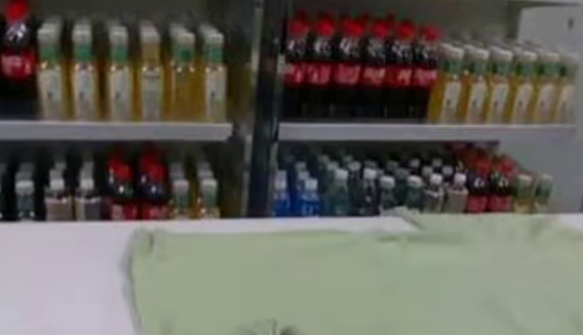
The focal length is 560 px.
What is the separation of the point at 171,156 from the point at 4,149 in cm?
42.9

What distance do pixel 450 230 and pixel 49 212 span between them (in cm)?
93.6

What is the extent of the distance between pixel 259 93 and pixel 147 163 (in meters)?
0.33

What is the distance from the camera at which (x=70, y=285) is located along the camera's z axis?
0.46 meters

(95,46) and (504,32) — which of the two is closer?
(95,46)

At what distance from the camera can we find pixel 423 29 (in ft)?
4.90

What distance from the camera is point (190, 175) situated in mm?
1431

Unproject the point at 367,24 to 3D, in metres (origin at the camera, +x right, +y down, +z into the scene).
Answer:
(0.184, -0.352, 1.454)

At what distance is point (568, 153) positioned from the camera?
1.67m

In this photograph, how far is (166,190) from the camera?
135.5 cm

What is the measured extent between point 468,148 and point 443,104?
297mm

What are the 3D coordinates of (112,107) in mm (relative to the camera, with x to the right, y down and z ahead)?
(-402, -133, 1232)

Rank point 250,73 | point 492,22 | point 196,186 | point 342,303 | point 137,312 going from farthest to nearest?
point 492,22 → point 196,186 → point 250,73 → point 342,303 → point 137,312

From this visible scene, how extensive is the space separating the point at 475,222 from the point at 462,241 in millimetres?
66

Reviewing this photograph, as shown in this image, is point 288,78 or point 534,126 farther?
point 534,126

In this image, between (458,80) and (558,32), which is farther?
(558,32)

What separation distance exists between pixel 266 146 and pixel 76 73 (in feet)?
1.45

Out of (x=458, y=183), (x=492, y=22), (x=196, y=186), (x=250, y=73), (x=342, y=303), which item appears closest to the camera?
(x=342, y=303)

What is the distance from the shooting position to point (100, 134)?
121.1 centimetres

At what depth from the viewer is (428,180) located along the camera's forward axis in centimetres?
157.0

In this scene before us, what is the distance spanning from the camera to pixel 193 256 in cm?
53.2

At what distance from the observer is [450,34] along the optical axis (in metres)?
1.73

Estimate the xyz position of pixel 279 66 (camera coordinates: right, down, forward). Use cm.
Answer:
(-2.9, -21.3, 122.8)
